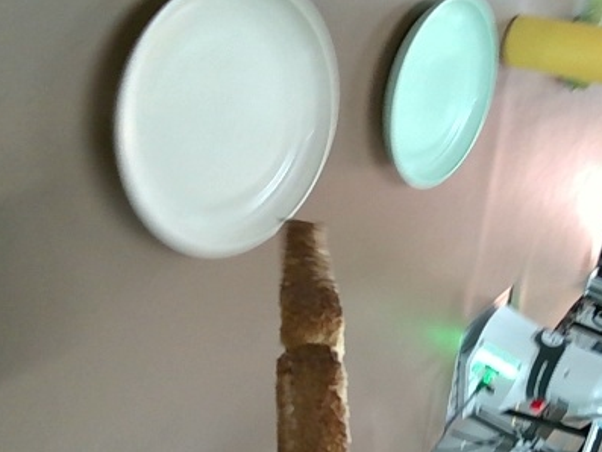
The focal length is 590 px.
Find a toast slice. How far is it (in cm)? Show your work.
Pixel: (313, 392)
Opposite edges: (277, 377), (346, 373)
Apparent size = sqrt((346 - 277)^2 + (377 - 373)^2) = 69 px
True size ≈ 1.7 cm
Distance = focal length * true size / apparent size = 590 * 1.7 / 69 = 14.5 cm
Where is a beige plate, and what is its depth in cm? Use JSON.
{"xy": [228, 109], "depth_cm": 43.6}
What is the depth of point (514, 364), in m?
1.022
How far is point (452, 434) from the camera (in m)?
1.188
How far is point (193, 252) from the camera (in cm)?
44.1
